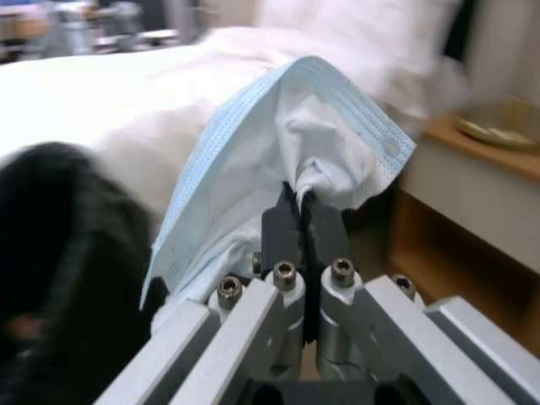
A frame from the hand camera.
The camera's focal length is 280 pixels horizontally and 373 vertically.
Estimate depth: point (329,107).
Answer: 14.7 cm
What's the length of the vector from point (459,30) to point (329,107)?
Answer: 108.8 cm
Looking at this photo, what's the depth of point (513,127)?
Answer: 62.9 cm
Less than 100 cm from the camera: is that where point (57,125) is? Yes or no?
Answer: yes
In terms of depth, which comes first from the camera: point (520,62) or point (275,22)?
Answer: point (520,62)
Guess how far point (292,151) is from the lens.
Answer: 14.1 cm
How far into the scene is point (459,30), counting from the camera?
Answer: 94.1 cm
